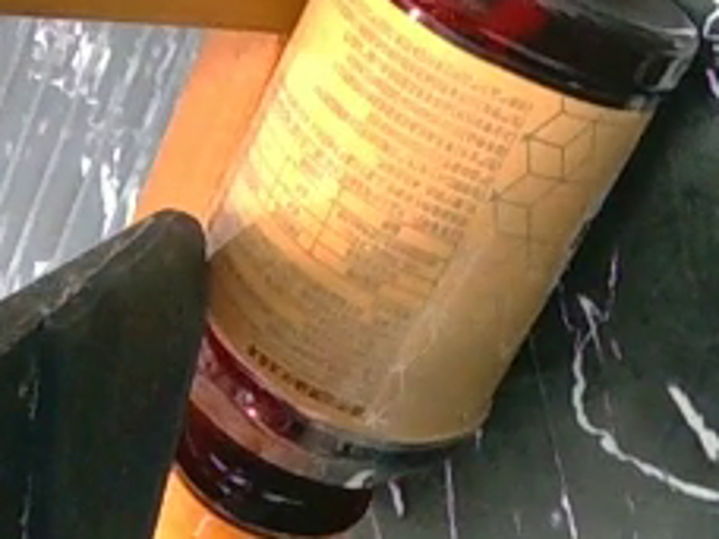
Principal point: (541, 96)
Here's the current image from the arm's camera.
Identify the orange label and give its position relative to the camera as x, y, z in millimetres, using the axes x right, y down, z forward.
Answer: (-13, 10, 135)
